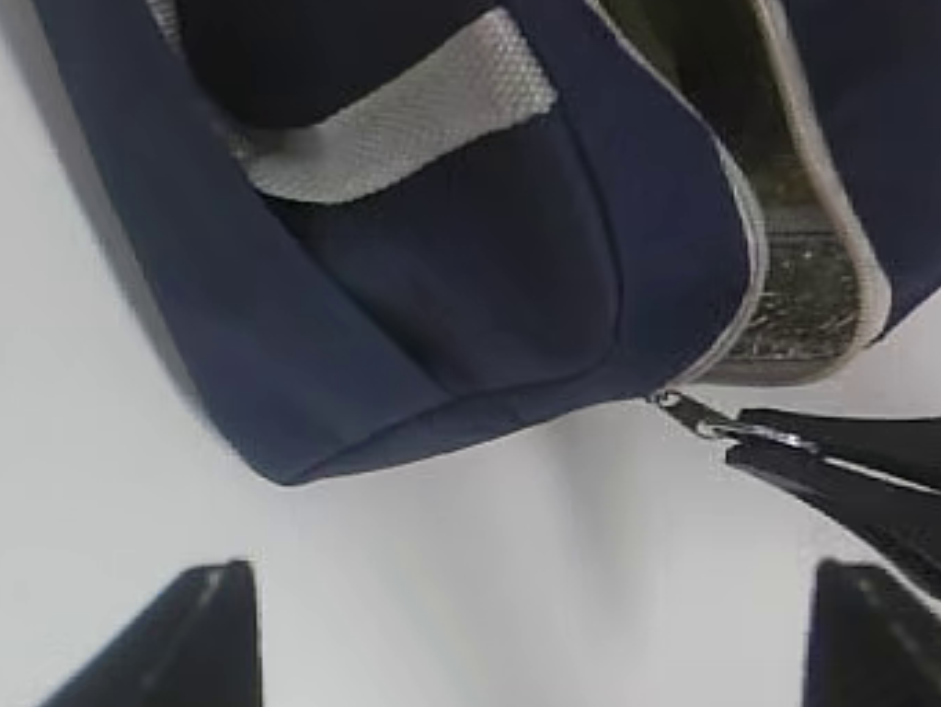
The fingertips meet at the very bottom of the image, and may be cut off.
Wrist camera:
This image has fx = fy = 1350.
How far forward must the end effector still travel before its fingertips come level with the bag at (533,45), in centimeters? 15.2 centimeters
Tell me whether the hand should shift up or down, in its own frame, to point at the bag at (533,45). up
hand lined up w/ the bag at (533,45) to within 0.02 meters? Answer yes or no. no
